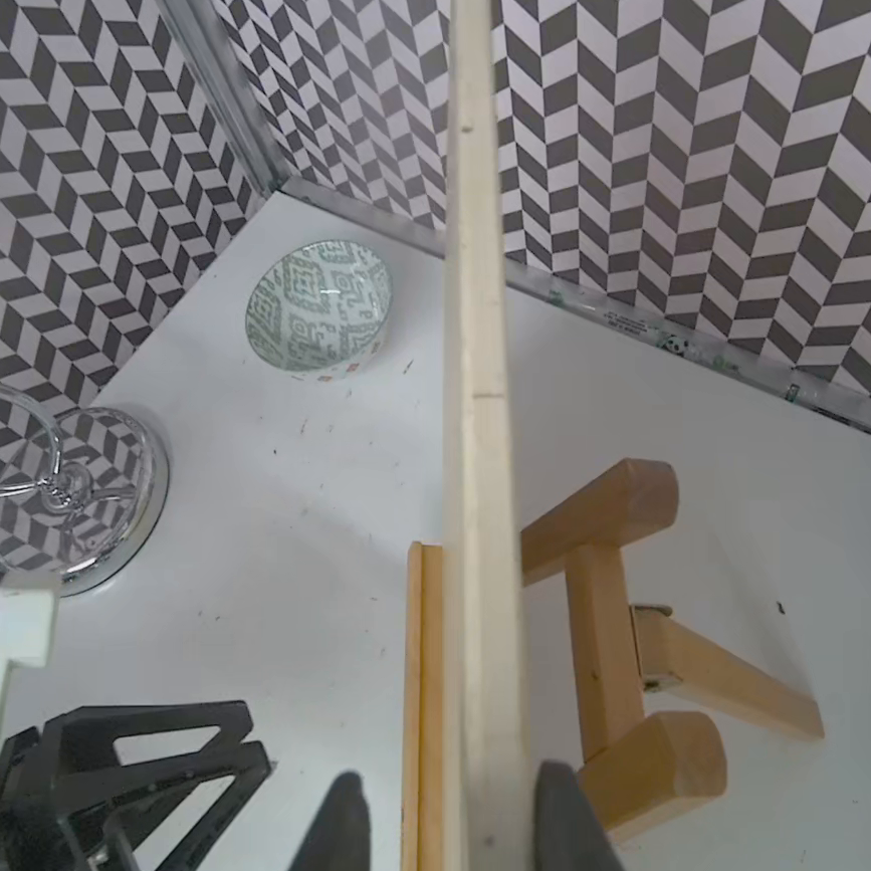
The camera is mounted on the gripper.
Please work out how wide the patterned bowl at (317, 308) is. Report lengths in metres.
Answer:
approx. 0.123 m
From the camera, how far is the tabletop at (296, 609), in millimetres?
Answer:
approx. 469 mm
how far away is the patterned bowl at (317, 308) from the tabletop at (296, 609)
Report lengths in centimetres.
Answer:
approx. 24.5 cm
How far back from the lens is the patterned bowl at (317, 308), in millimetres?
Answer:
approx. 590 mm
